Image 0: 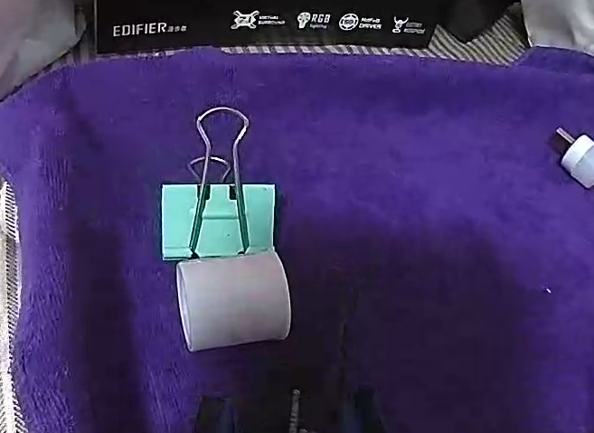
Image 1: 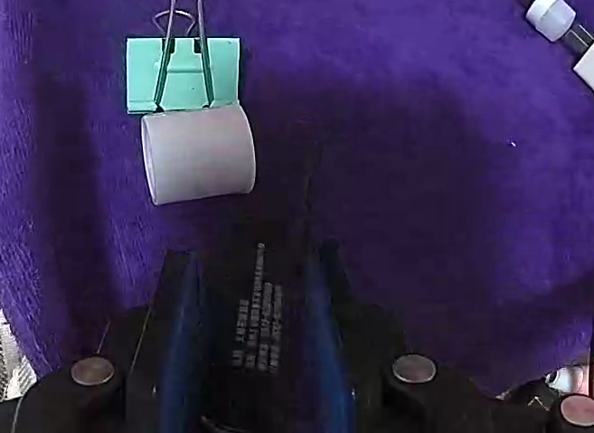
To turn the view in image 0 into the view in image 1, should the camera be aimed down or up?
Down
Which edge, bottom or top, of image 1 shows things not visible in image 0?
Bottom
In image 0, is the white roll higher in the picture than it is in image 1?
No
